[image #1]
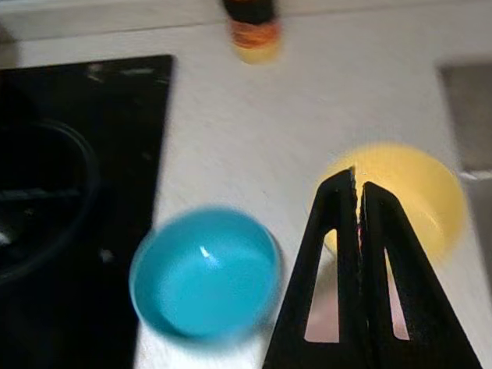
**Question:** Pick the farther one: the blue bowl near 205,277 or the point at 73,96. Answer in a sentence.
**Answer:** Between the blue bowl near 205,277 and the point at 73,96, the one lying at greater depth is the point at 73,96.

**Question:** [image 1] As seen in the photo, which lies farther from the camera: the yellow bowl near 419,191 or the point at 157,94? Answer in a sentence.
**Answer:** As for the yellow bowl near 419,191 and the point at 157,94, the farther away is the point at 157,94.

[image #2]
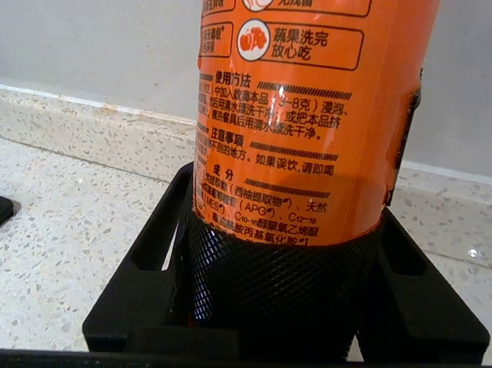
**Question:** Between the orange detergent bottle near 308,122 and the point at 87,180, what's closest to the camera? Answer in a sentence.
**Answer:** Of the point at 87,180 and the orange detergent bottle near 308,122, the one nearer the lens is the orange detergent bottle near 308,122.

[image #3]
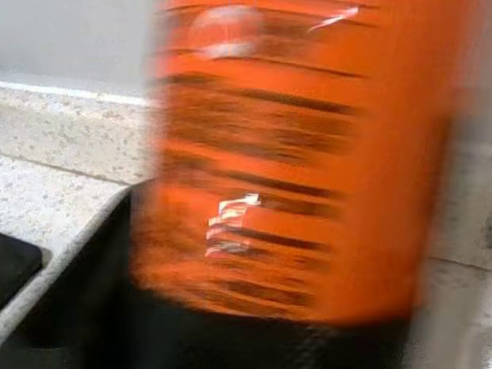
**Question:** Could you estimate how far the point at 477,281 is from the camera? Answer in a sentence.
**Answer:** The distance from the camera to the point at 477,281 is 6.7 inches.

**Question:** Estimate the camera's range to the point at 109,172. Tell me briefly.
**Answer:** The depth of the point at 109,172 is 10.9 inches.

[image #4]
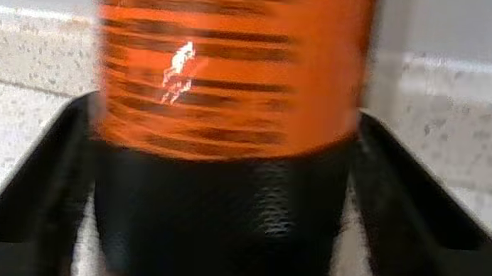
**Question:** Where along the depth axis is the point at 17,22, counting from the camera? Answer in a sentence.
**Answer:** Measured from the camera, the point at 17,22 is 9.1 inches away.

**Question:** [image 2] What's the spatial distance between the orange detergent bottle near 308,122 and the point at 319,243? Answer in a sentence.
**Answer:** The orange detergent bottle near 308,122 and the point at 319,243 sit about 1.1 inches from each other.

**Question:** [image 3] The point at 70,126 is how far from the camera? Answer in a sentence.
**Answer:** Along the camera's viewing axis, the point at 70,126 is 10.7 inches out.

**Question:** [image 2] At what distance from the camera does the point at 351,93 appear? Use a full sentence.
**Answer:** The camera's distance to the point at 351,93 comes out to 2.6 inches.

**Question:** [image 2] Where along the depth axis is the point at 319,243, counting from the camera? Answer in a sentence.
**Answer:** The range from the camera to the point at 319,243 is 2.9 inches.

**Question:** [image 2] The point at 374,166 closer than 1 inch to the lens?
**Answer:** No

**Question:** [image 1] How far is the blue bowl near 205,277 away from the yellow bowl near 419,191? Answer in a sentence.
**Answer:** Measured in 3D, the distance from the blue bowl near 205,277 to the yellow bowl near 419,191 is 7.8 inches.

